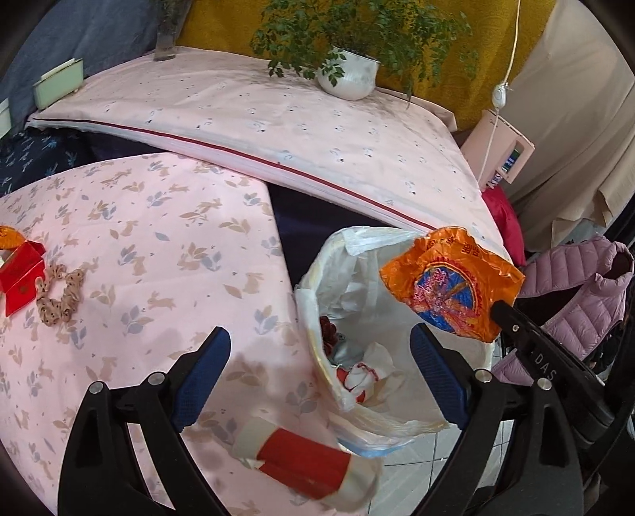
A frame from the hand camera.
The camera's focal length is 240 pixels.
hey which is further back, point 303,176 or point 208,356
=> point 303,176
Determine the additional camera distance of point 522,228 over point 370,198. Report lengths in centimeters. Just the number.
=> 48.7
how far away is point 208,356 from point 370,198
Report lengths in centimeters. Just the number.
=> 27.7
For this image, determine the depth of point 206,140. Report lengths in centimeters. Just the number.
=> 28.9
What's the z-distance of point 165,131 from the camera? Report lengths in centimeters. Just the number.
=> 28.2
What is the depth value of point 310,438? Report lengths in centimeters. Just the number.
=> 15.6
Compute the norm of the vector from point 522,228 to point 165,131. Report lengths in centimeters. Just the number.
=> 125.3
